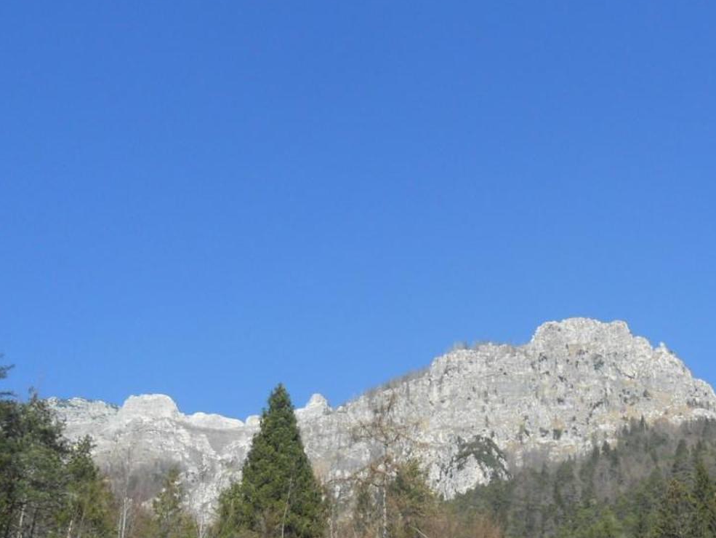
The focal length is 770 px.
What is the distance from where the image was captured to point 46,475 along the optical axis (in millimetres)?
30872

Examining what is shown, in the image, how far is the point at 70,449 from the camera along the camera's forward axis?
35.4m

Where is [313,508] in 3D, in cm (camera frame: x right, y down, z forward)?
(-178, 1041, 3327)

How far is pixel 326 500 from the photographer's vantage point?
112 feet

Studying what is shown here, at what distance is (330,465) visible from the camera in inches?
1497

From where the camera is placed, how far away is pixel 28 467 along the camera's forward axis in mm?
30135

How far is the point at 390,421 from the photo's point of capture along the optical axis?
25.7 m

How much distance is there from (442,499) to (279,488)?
25.1ft

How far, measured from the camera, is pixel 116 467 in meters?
40.0

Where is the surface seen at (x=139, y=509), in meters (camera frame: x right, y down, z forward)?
(-9.78, 11.09, 36.32)

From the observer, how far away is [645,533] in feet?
220

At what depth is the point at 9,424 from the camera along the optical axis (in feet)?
95.3

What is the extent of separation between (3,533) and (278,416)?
38.2 ft

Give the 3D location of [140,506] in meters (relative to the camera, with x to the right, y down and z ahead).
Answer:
(-9.94, 11.18, 37.06)
